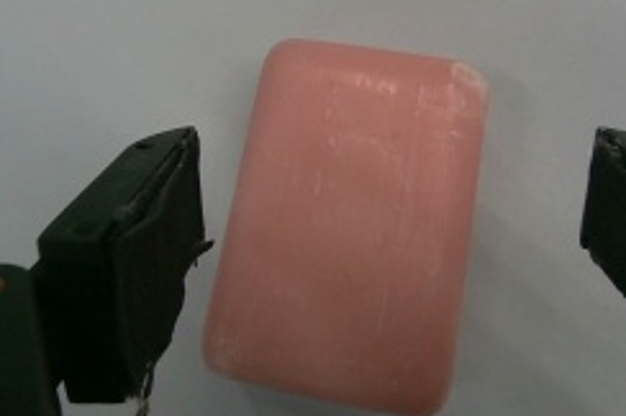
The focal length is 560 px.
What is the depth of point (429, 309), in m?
0.109
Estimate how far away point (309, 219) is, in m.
0.114
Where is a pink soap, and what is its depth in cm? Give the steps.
Pixel: (332, 317)
Edges: (321, 396), (379, 49)
Size in pixels = √((379 − 321)² + (396 − 49)²) = 352 px
True size ≈ 7.3 cm
Distance = focal length × true size / size in pixels = 560 × 7.3 / 352 = 11.6 cm
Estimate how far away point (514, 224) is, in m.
0.141
